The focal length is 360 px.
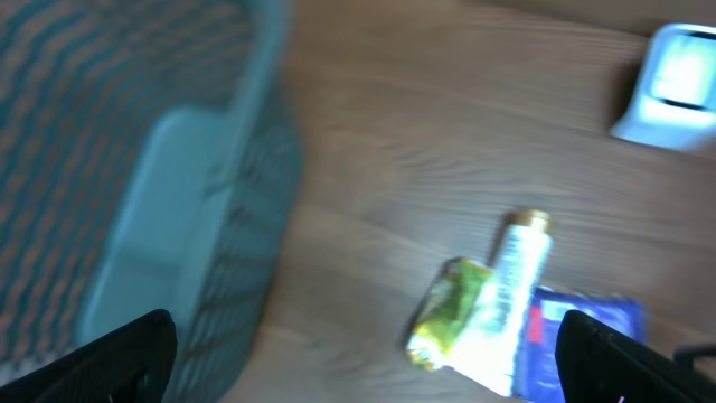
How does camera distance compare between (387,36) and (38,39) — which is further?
(387,36)

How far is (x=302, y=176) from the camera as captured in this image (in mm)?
513

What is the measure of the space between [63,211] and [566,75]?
2.205 feet

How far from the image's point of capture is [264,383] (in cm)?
45.9

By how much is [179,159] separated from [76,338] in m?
0.263

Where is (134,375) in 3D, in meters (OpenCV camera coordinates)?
(-0.049, 0.038, 0.078)

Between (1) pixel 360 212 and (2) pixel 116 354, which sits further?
(1) pixel 360 212

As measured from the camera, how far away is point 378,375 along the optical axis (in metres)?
0.449

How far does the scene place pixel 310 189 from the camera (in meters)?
0.508

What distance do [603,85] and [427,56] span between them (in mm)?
249

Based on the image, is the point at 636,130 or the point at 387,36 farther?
the point at 387,36

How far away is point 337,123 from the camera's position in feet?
1.726

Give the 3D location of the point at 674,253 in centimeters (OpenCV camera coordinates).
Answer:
(39.3, 6.3, 45.0)

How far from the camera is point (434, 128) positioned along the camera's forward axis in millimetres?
512

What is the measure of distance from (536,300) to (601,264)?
12.2 cm

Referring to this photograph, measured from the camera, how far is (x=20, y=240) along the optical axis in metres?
0.380

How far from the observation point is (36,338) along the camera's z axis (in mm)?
415
